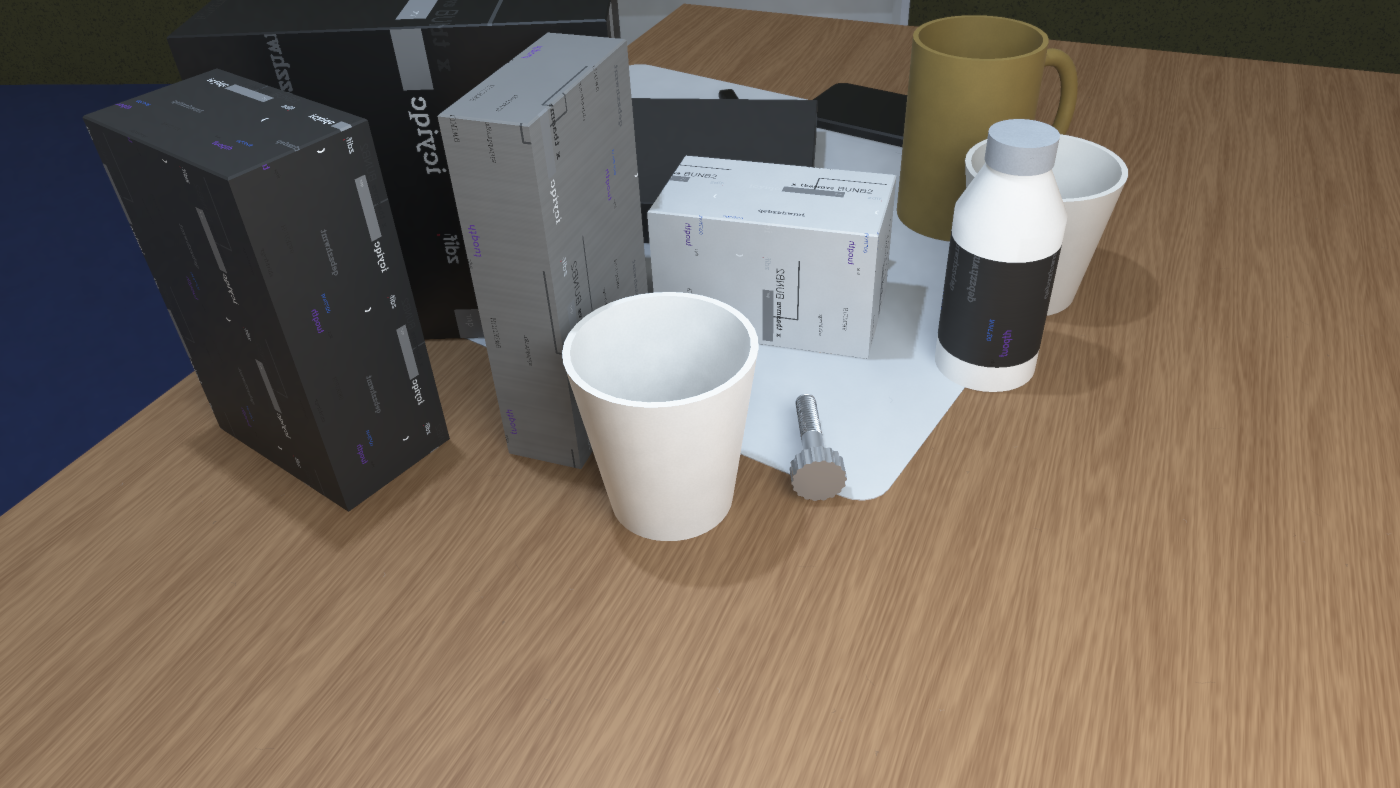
(1) What's the spatial distance between the box at pixel (279, 274) and the bolt at pixel (815, 461)?
A) 0.111 m B) 0.225 m C) 0.453 m D) 0.915 m
Solution: B
(2) depth from camera for the cup at pixel (670, 442)
A) 0.928 m B) 0.592 m C) 0.378 m
Solution: C
(3) Estimate the distance between the camera and the spot at pixel (866, 300).
A) 0.496 m B) 4.221 m C) 1.012 m D) 2.067 m
Solution: A
